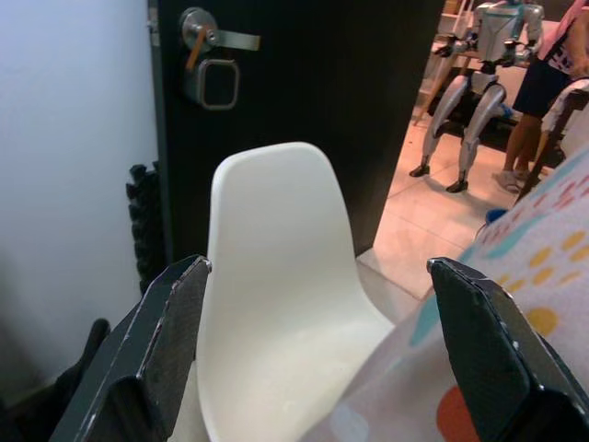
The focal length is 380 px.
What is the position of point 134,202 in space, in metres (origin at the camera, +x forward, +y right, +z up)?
(0.799, -0.345, 0.036)

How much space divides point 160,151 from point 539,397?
70.5cm

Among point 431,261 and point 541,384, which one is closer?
point 541,384

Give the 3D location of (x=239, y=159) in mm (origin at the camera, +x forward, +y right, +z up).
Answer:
(505, -77, 80)

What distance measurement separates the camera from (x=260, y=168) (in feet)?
1.743

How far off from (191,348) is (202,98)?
1.868ft

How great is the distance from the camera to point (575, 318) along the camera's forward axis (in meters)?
0.115

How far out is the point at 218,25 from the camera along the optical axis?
60.7 centimetres

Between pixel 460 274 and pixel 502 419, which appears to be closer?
pixel 502 419

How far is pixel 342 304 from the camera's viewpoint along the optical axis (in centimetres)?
73.0

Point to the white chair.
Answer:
[276, 239]

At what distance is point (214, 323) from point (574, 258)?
44.2cm

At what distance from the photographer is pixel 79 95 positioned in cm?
64.5

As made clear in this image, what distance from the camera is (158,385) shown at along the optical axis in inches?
2.80

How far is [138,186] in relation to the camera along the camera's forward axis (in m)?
0.778

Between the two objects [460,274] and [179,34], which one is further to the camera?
[179,34]

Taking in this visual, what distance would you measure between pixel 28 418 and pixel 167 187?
25.06 inches

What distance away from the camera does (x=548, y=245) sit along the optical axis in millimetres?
173
